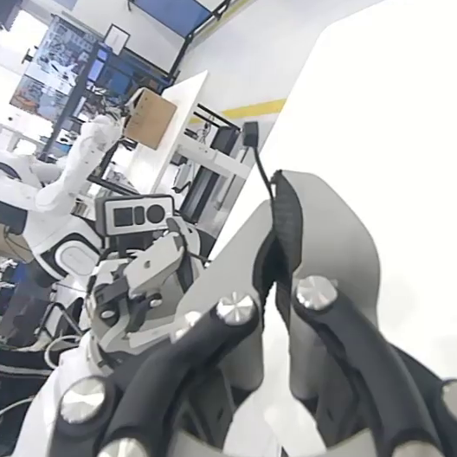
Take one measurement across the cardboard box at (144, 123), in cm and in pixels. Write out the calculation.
Physical span ≈ 22.1 cm
Opposite edges: (136, 140), (158, 95)
Span in the image = sqrt((158 - 136)^2 + (140 - 95)^2) = 50 px
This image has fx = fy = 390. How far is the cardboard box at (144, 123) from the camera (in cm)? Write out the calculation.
Distance from the camera = focal length * physical span / span in the image = 390 * 22.1 / 50 = 172.4 cm
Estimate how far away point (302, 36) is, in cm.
243.9
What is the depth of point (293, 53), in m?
2.45
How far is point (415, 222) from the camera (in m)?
0.38
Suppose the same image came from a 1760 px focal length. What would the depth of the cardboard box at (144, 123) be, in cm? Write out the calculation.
Distance from the camera = focal length * physical span / span in the image = 1760 * 22.1 / 50 = 777.9 cm
